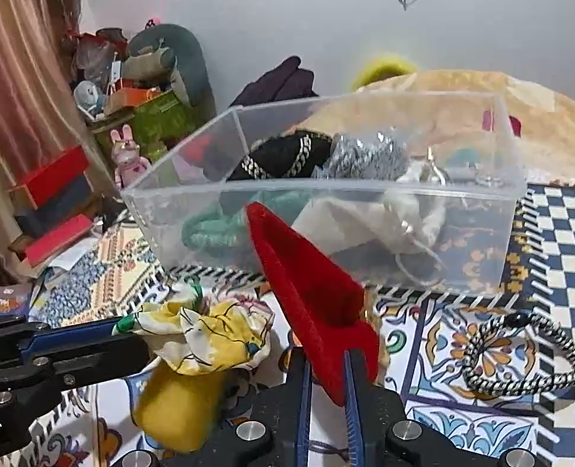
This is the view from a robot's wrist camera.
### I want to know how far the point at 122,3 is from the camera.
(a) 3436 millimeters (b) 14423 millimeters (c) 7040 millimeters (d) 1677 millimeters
(d)

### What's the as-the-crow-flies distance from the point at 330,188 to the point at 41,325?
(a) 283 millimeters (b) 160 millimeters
(b)

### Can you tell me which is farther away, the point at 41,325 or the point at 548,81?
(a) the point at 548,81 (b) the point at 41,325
(a)

